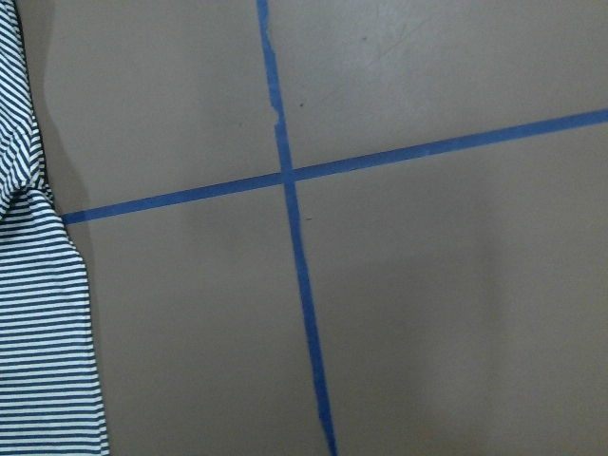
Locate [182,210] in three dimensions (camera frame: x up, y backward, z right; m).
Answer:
(0.014, -0.374, -0.104)

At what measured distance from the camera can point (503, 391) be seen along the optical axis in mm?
319

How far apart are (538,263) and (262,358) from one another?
221 mm

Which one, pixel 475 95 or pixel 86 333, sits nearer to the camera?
pixel 475 95

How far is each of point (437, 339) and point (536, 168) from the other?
148 millimetres

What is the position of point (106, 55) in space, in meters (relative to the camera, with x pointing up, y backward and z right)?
(0.156, -0.401, -0.181)

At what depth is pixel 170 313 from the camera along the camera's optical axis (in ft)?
1.204

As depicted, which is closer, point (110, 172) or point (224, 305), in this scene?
point (224, 305)

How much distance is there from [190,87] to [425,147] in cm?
20.6

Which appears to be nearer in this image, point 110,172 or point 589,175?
point 589,175

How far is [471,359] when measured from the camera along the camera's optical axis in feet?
1.064

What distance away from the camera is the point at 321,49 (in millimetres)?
365

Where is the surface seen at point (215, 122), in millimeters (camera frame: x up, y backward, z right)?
(89, -376, -77)

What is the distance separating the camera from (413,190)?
1.122 feet

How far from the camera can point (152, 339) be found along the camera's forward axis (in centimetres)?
36.8

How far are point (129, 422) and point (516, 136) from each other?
0.385 metres

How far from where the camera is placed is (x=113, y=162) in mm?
390

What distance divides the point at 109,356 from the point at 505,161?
35.8 cm

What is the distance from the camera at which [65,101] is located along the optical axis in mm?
405

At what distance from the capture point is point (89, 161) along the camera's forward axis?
39.4 cm

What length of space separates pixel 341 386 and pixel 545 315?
15.9 centimetres
